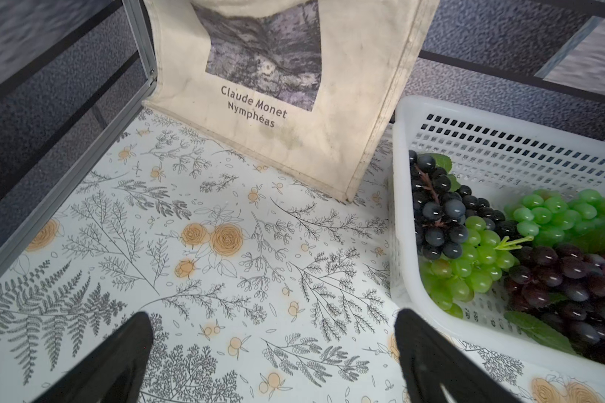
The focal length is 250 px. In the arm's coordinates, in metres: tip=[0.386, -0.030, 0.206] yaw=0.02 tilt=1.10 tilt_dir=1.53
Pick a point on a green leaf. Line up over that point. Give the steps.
Green leaf: at (535, 327)
Spot straight below the gripper: (248, 353)
Gap right in the image ≈ 0.282 m
Gap up in the image ≈ 0.018 m
Image right, in the arm's axes = (cos(yaw), sin(yaw)) = (cos(0.02), sin(0.02)) = (1.000, 0.020)
Image up, in the arm's axes = (-sin(yaw), cos(yaw)) = (-0.020, 1.000)
Move = gap right × image right + gap up × image up = 0.282 × (1.000, 0.020) + 0.018 × (-0.020, 1.000) = (0.282, 0.024) m
Goal = tip + move = (0.386, -0.030) + (0.282, 0.024) = (0.668, -0.006) m
Length of the move = √(0.282² + 0.024²) = 0.283 m
Already lined up (within 0.02 m)? 0.283 ≥ 0.02, so no
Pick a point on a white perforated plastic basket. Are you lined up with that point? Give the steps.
White perforated plastic basket: at (510, 156)
Spot straight below the gripper: (248, 353)
Gap right in the image ≈ 0.336 m
Gap up in the image ≈ 0.205 m
Image right, in the arm's axes = (cos(yaw), sin(yaw)) = (cos(0.02), sin(0.02)) = (1.000, 0.020)
Image up, in the arm's axes = (-sin(yaw), cos(yaw)) = (-0.020, 1.000)
Move = gap right × image right + gap up × image up = 0.336 × (1.000, 0.020) + 0.205 × (-0.020, 1.000) = (0.332, 0.212) m
Goal = tip + move = (0.386, -0.030) + (0.332, 0.212) = (0.718, 0.182) m
Length of the move = √(0.332² + 0.212²) = 0.394 m
Lined up (within 0.02 m)? 0.394 ≥ 0.02, so no
